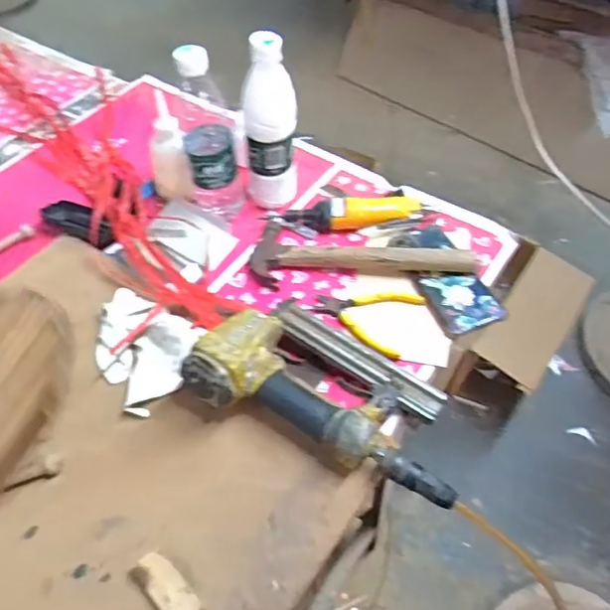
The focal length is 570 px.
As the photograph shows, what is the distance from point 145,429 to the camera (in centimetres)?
57.0

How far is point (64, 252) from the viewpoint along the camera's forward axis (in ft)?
2.297

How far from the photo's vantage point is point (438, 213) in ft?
2.442

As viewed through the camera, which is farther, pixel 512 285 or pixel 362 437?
pixel 512 285

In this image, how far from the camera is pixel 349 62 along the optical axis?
6.240 feet

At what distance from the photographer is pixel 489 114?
158.9cm

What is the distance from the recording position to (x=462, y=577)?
3.398 feet

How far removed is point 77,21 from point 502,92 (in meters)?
1.616

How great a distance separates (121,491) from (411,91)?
154.2 centimetres

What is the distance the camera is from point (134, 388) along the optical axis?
58.8 cm

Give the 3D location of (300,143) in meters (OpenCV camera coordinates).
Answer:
(-0.006, -0.234, 0.823)

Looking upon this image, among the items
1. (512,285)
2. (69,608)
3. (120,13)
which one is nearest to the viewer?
(69,608)

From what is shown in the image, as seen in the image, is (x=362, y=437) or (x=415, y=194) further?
(x=415, y=194)

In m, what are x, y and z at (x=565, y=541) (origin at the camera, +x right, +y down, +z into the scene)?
(0.495, 0.450, 1.080)

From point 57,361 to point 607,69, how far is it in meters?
1.690

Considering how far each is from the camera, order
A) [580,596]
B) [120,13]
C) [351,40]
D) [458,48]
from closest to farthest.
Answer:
[580,596] < [458,48] < [351,40] < [120,13]

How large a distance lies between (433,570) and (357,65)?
1525 mm

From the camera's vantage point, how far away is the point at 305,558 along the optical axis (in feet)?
1.636

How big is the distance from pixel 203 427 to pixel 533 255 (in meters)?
0.917

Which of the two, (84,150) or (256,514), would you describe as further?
(84,150)

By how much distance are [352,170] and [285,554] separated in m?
0.517

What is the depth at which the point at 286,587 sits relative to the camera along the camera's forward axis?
48.3cm

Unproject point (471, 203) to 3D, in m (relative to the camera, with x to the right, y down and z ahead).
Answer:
(0.496, -0.304, 1.697)
